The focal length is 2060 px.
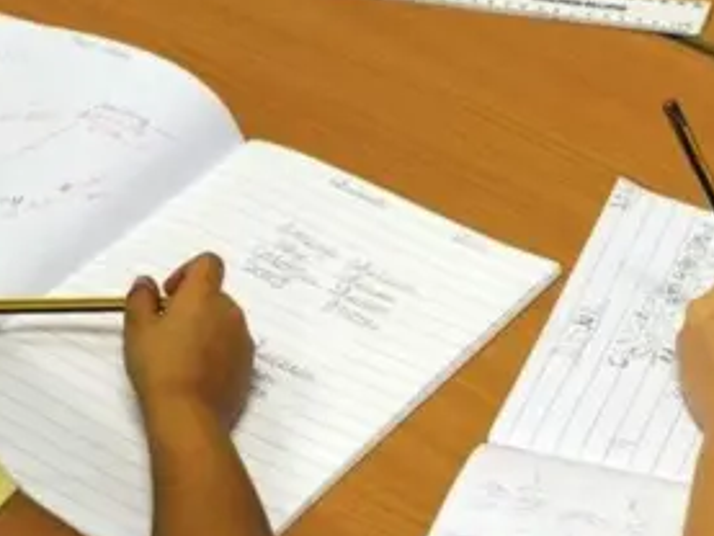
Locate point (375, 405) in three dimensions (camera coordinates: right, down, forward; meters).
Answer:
(0.01, 0.07, 0.98)

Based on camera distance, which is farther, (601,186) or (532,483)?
(601,186)

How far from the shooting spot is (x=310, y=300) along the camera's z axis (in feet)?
3.43

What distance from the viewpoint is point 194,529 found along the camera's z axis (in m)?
0.89

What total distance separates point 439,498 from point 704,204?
0.84 feet

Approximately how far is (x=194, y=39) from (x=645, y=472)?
0.45m

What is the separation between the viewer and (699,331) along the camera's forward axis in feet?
3.21

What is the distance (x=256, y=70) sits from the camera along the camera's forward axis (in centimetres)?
121

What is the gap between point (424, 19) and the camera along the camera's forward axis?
1239 millimetres

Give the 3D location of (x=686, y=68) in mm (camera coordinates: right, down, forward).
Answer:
(191, -116, 1189)

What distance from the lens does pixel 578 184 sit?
111 centimetres

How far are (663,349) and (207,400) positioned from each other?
22cm

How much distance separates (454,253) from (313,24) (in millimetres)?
242

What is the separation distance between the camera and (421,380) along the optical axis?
3.25 feet

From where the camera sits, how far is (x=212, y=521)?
2.94 ft

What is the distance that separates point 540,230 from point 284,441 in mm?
198

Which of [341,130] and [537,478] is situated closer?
[537,478]

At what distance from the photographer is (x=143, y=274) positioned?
1.08m

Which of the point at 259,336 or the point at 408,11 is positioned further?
the point at 408,11

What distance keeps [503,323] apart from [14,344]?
0.80 ft

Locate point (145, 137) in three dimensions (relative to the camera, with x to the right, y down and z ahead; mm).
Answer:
(-117, -72, 1153)
